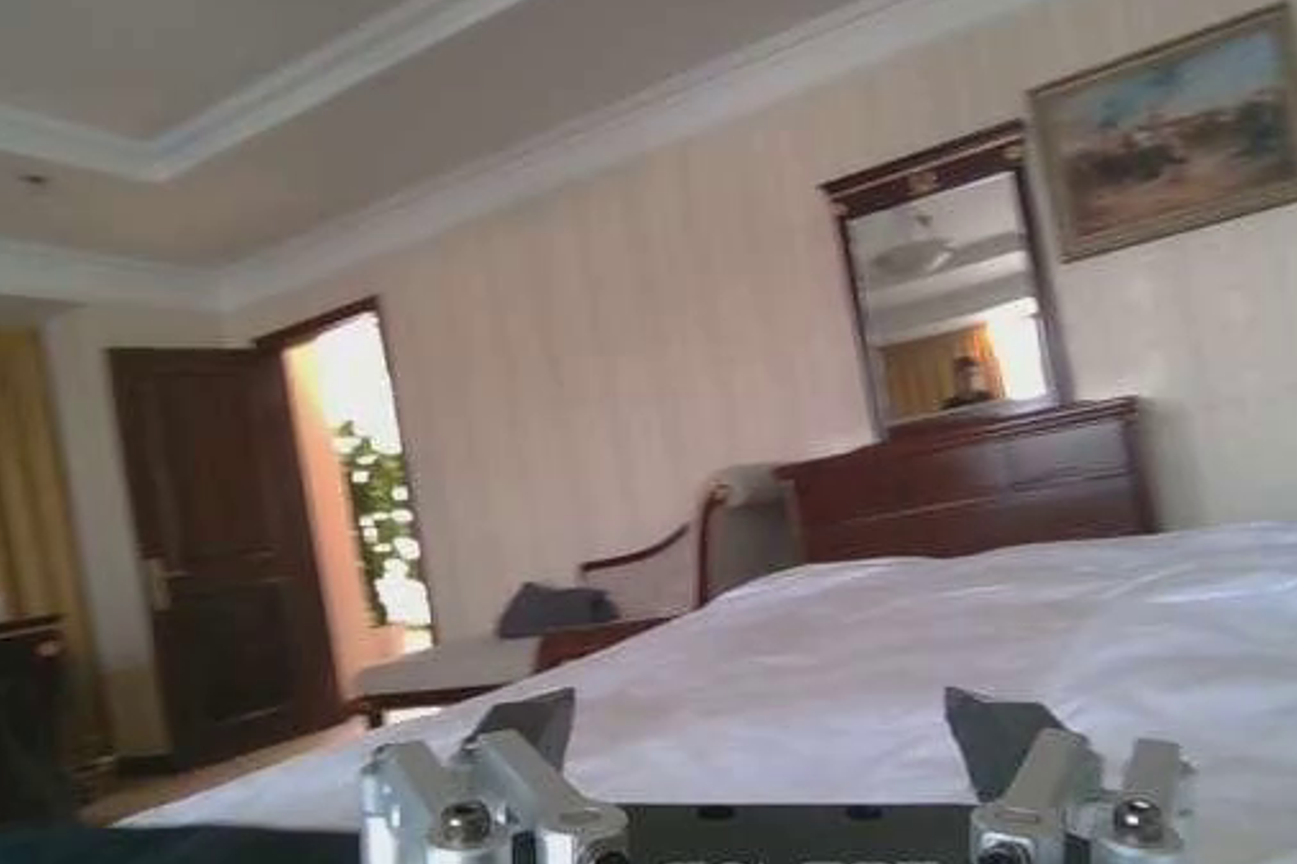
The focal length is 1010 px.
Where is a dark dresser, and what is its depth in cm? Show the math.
Location: (975, 480)
Opposite edges: (792, 505), (1140, 463)
Apparent span = sqrt((1140 - 792)**2 + (505 - 463)**2) = 351 px
True span ~ 110.2 cm
Distance from the camera = focal length * true span / apparent span = 1010 * 110.2 / 351 = 317.1 cm
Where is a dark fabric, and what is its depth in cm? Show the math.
Location: (542, 608)
Opposite edges: (506, 610), (616, 610)
Apparent span = 616 - 506 = 110 px
True span ~ 46.5 cm
Distance from the camera = focal length * true span / apparent span = 1010 * 46.5 / 110 = 427.0 cm
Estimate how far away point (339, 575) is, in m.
5.380
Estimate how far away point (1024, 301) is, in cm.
344.0
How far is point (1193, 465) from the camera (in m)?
3.267
